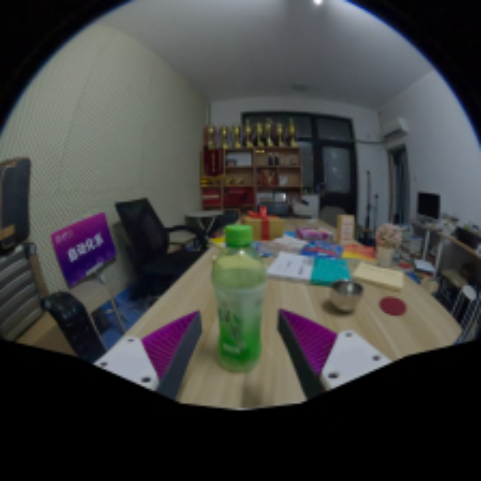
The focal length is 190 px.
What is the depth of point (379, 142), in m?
2.646
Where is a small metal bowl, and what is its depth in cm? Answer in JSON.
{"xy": [344, 295], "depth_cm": 33.2}
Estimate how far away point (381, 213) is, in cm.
309.8
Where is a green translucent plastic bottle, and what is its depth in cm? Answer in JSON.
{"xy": [239, 275], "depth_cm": 18.4}
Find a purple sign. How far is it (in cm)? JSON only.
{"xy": [82, 258], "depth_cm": 96.2}
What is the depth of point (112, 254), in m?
1.298
